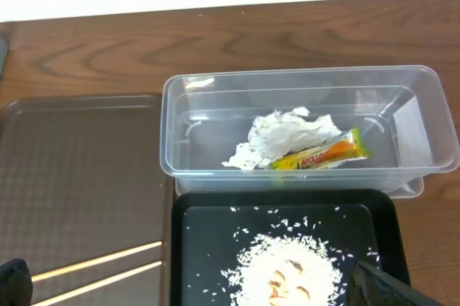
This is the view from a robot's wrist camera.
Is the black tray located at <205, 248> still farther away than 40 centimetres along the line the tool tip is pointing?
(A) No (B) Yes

A

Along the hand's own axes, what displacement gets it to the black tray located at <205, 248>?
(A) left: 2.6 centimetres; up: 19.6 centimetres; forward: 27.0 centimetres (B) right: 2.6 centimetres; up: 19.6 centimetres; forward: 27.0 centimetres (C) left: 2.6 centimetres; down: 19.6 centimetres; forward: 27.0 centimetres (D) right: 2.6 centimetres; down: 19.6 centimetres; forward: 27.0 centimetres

D

